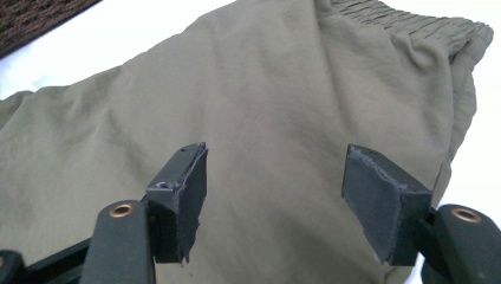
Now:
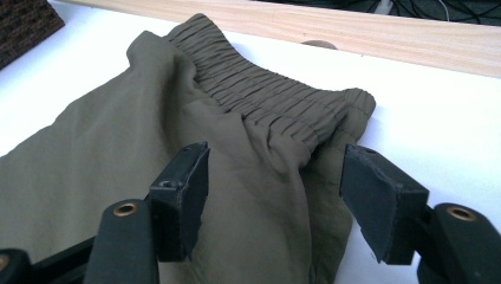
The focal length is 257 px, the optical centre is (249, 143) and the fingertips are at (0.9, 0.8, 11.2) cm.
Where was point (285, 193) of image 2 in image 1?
[428, 83]
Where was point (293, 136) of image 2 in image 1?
[438, 39]
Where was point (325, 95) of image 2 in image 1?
[455, 19]
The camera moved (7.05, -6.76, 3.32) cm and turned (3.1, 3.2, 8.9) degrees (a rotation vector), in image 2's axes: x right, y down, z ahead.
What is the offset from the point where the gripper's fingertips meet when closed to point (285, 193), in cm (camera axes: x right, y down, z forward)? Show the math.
Same point in image 1: (428, 83)
Lens distortion: small
Corrected for the turn = (428, 83) rotated by (-3.1, -3.2, -8.9) degrees = (396, 75)
Disparity in y = 75 - 193 = -118 px
Pixels from centre = 75 - 143 = -68 px
Depth = (focal length * move down - pixels from centre * move ahead) / disparity = (257 * (-6.76) - (-68) * 3.32) / (-118) = (-1737.32 - (-225.76)) / (-118) = -1511.56 / (-118) = 12.8 cm
Right of the camera = (x - centre x) * depth / focal length = (285 - 249) * 12.8 / 257 = 1.8 cm
Down from the camera = (y - centre y) * depth / focal length = (193 - 143) * 12.8 / 257 = 2.5 cm
From the fingertips = (right, down, depth) - fingertips = (1.8, 2.5, 12.8) - (0.9, 0.8, 11.2) = (0.9, 1.7, 1.6) cm
Between the fingers? no
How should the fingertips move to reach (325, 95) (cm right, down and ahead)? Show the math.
Same point in image 1: (455, 19)
Lens distortion: small
Corrected for the turn = (455, 19) rotated by (-3.1, -3.2, -8.9) degrees = (409, 13)
Disparity in x = 409 - 325 = 84 px
Pixels from centre = 409 - 249 = 160 px
Depth = (focal length * move right - pixels from centre * move ahead) / disparity = (257 * 7.05 - 160 * 3.32) / 84 = (1811.85 - 531.2) / 84 = 1280.65 / 84 = 15.2 cm
Right of the camera = (x - centre x) * depth / focal length = (325 - 249) * 15.2 / 257 = 4.5 cm
Down from the camera = (y - centre y) * depth / focal length = (95 - 143) * 15.2 / 257 = -2.8 cm
From the fingertips = (right, down, depth) - fingertips = (4.5, -2.8, 15.2) - (0.9, 0.8, 11.2) = (3.6, -3.6, 4.0) cm
Between the fingers? no
